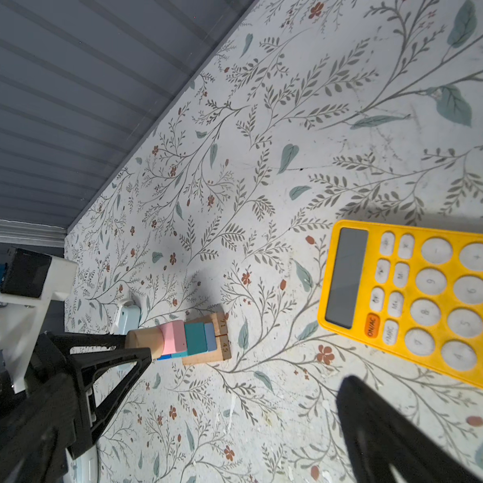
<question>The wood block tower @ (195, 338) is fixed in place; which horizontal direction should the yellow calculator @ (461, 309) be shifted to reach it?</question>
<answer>Left</answer>
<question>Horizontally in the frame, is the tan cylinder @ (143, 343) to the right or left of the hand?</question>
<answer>Left</answer>
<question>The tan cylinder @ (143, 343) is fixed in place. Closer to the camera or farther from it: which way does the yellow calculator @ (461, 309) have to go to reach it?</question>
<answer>Farther</answer>
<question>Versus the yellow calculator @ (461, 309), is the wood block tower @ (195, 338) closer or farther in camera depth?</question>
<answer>Farther</answer>
